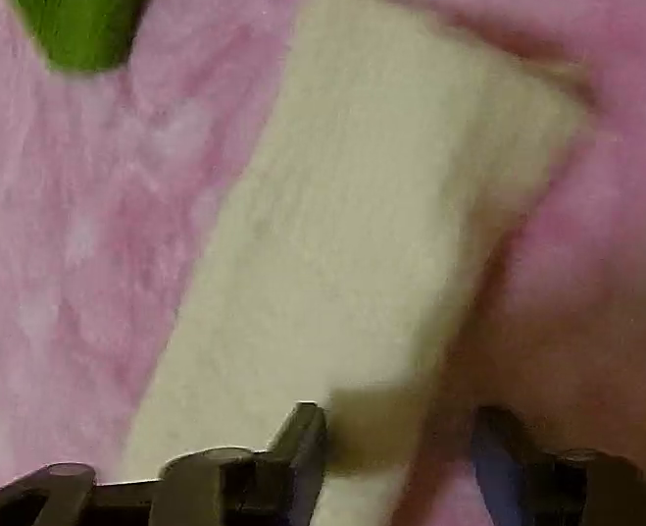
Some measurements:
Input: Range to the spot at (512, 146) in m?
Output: 0.137m
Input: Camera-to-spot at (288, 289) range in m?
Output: 0.183m
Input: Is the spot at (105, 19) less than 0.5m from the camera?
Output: yes
